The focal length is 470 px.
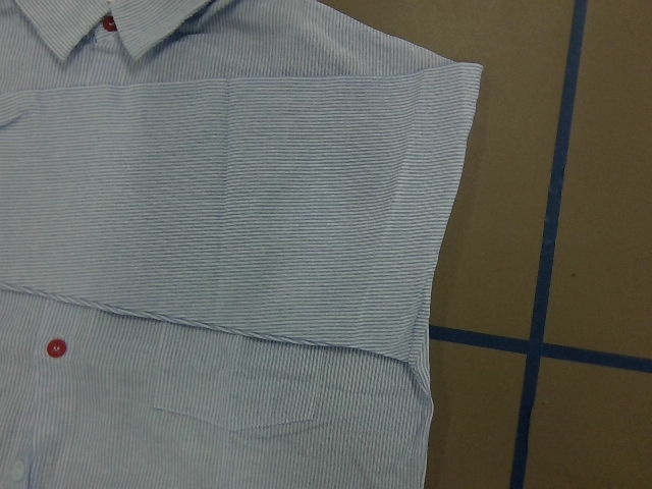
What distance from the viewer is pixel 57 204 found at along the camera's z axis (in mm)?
337

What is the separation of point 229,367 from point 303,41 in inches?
9.54

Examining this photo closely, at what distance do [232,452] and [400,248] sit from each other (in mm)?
185

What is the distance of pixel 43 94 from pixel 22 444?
249 millimetres

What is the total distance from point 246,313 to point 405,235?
0.413 ft

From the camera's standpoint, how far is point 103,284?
0.330 meters

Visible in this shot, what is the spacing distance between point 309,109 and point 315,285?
0.427 feet

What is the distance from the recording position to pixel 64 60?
34.3 cm

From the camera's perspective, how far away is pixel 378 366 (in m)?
0.335

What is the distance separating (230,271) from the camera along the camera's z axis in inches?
13.06

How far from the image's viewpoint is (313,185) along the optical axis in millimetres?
345

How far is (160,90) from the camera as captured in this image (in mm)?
347

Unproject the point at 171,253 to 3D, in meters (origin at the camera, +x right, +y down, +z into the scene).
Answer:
(-0.110, 0.007, 0.332)

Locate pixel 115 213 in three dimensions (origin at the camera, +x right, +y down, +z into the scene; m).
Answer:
(-0.151, -0.021, 0.335)

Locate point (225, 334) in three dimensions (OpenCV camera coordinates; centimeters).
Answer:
(-7.1, 6.4, 32.9)

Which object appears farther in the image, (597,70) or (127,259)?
(597,70)

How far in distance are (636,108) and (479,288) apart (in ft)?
0.600

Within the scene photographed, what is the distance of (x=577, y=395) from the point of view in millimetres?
337

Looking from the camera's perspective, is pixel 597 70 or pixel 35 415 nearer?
pixel 35 415

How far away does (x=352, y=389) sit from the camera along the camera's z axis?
1.091 feet
